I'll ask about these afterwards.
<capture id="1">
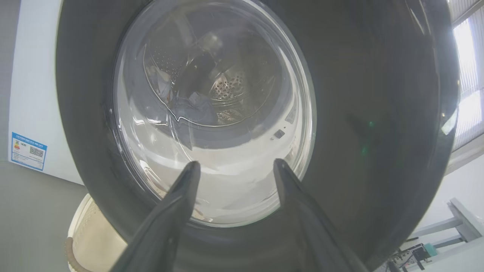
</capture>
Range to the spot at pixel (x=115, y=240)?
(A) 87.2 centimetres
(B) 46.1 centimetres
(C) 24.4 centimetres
(B) 46.1 centimetres
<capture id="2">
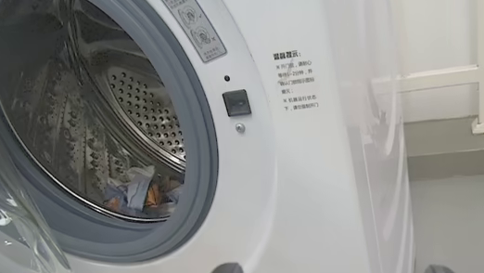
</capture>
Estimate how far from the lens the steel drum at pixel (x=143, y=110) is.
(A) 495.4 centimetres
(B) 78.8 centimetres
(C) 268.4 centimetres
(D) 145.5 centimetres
(B) 78.8 centimetres
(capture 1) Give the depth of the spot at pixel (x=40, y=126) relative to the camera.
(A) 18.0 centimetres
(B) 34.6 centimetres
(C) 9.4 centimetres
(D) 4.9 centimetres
(B) 34.6 centimetres
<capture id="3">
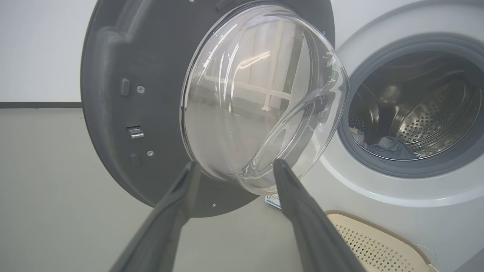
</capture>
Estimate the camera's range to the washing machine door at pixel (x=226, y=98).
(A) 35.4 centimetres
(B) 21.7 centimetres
(B) 21.7 centimetres
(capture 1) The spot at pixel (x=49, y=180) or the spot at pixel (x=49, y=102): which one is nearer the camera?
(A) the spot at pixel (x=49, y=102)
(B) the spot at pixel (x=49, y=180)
(A) the spot at pixel (x=49, y=102)
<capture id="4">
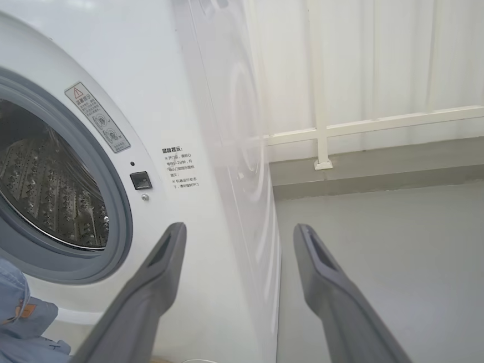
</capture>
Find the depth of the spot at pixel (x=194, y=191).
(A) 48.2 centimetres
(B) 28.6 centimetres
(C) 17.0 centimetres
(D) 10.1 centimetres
(B) 28.6 centimetres
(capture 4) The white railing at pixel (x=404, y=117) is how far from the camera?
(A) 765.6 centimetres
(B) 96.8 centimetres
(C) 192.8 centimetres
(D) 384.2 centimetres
(B) 96.8 centimetres
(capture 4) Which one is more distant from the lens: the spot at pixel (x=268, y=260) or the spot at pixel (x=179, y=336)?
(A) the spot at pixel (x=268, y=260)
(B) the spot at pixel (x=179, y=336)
(A) the spot at pixel (x=268, y=260)
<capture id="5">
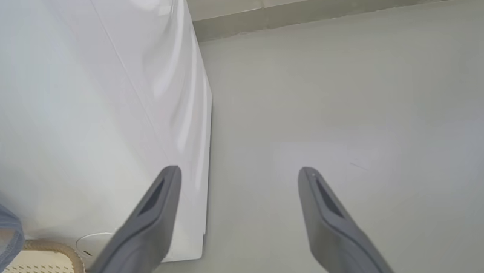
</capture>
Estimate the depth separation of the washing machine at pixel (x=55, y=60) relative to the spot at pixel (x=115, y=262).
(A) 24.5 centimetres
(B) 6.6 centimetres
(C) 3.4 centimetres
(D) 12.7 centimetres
(D) 12.7 centimetres
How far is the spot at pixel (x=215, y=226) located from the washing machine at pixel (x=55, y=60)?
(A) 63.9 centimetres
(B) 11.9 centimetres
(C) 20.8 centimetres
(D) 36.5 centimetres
(D) 36.5 centimetres
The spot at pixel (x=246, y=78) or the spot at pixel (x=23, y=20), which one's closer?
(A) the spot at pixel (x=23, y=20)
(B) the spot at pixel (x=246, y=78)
(A) the spot at pixel (x=23, y=20)
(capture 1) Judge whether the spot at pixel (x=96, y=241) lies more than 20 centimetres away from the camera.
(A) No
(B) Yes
(B) Yes
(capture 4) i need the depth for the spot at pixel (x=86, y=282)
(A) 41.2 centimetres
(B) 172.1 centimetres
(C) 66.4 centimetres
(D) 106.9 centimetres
(A) 41.2 centimetres
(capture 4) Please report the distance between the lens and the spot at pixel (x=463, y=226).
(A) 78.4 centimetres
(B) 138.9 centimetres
(A) 78.4 centimetres
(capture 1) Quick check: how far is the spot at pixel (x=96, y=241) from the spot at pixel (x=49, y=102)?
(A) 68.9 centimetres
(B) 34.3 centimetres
(B) 34.3 centimetres
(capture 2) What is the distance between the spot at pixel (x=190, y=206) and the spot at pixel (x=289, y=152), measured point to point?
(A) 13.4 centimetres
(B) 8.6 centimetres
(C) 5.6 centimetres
(A) 13.4 centimetres
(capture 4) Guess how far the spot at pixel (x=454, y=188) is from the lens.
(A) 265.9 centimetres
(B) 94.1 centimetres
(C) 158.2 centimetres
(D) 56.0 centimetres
(B) 94.1 centimetres
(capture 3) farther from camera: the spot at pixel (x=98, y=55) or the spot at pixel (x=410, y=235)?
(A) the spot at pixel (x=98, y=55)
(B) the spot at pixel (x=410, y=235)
(B) the spot at pixel (x=410, y=235)
